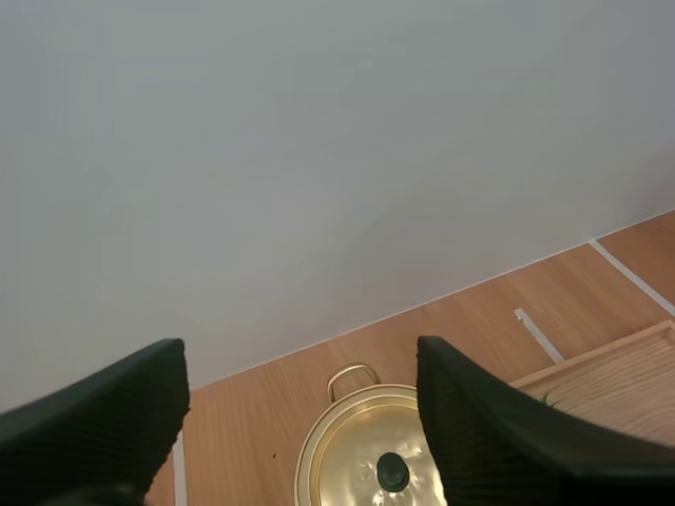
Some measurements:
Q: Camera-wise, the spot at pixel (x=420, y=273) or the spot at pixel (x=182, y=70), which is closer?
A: spot at pixel (x=182, y=70)
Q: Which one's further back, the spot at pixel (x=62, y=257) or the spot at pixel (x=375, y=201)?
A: spot at pixel (x=375, y=201)
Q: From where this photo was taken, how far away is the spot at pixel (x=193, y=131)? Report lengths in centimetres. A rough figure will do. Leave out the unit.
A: 29
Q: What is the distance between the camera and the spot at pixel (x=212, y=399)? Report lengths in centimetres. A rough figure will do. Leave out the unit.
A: 51
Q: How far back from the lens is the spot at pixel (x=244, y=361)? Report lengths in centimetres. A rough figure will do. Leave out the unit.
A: 52
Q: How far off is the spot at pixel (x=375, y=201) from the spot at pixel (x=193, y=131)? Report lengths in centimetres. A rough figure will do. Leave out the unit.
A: 18
